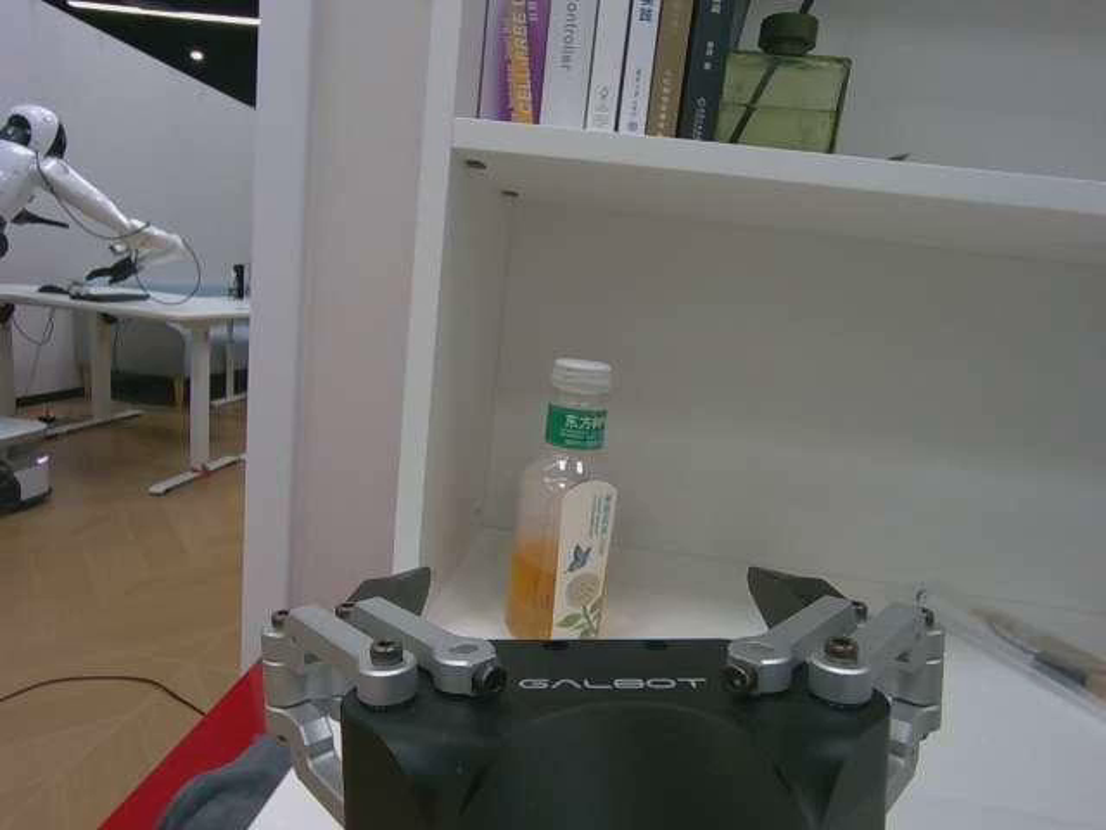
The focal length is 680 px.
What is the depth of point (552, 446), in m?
0.461
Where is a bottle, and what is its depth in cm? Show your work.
Location: (565, 500)
Edges: (521, 495), (613, 506)
Size in pixels = sqrt((613 - 521)^2 + (506 - 495)^2) = 93 px
Real size ≈ 6.4 cm
Depth = focal length * real size / size in pixels = 680 * 6.4 / 93 = 46.8 cm
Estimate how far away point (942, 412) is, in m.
0.639
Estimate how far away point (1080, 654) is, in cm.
53.1
